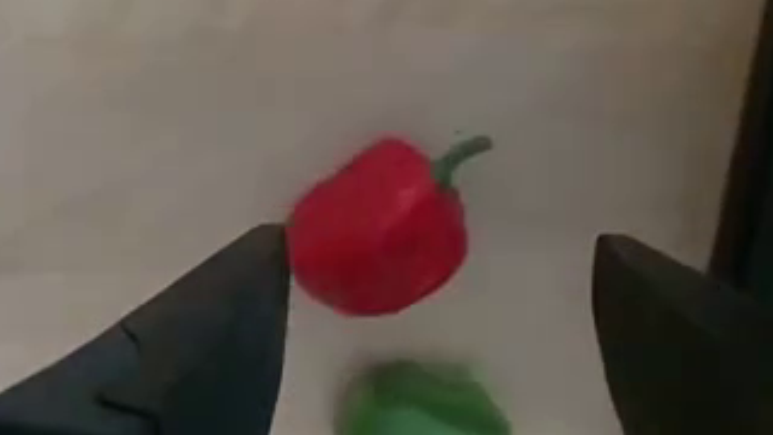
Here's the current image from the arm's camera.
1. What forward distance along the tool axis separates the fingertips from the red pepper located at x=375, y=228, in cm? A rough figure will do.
about 3 centimetres
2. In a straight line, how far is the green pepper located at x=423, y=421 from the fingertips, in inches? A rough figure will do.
about 3 inches
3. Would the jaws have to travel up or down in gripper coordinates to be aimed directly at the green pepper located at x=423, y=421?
down
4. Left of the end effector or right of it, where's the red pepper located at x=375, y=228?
left
